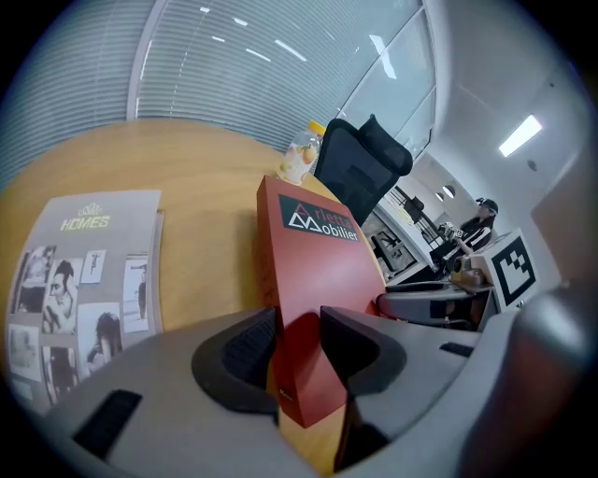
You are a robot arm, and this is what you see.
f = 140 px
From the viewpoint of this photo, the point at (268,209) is 130 mm away.
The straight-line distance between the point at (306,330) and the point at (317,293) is 32 mm.
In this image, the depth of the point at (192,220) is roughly 165 mm.
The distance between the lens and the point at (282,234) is 125 mm.
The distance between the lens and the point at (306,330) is 99 mm.
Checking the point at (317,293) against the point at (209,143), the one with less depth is the point at (317,293).
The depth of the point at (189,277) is 123 mm.
